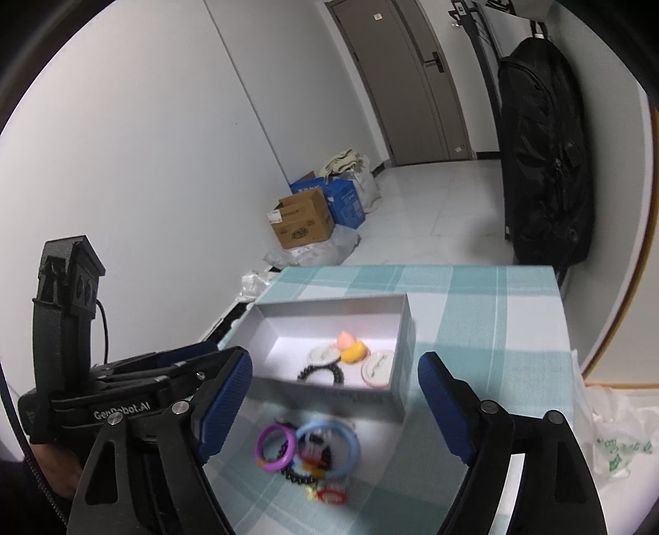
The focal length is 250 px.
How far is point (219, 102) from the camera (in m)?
0.896
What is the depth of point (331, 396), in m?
0.178
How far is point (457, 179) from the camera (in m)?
1.610
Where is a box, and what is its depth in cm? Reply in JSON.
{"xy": [300, 219], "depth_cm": 115.8}
